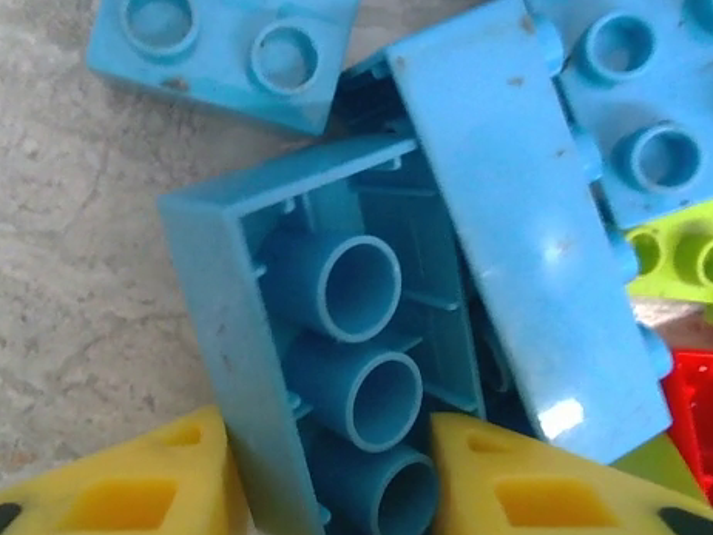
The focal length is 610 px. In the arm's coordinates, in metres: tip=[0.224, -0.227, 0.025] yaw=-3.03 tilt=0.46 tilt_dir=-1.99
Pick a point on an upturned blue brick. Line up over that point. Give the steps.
Upturned blue brick: pixel (351, 358)
Where the gripper would land: (337, 447)
Offset right in the image ≈ -0.002 m
Offset up in the image ≈ 0.019 m
Image right, in the arm's axes = (cos(yaw), sin(yaw)) = (cos(-3.03), sin(-3.03)) = (-0.994, -0.111)
Image up, in the arm's axes = (-sin(yaw), cos(yaw)) = (0.111, -0.994)
Move = offset right * image right + offset up * image up = -0.002 * (-0.994, -0.111) + 0.019 * (0.111, -0.994) = (0.004, -0.019) m
New position = tip + move = (0.224, -0.227) + (0.004, -0.019) = (0.228, -0.246) m
Length of the move = sqrt(0.004^2 + (-0.019)^2) = 0.019 m
Already lined up (within 0.02 m)? 0.019 < 0.02, so yes
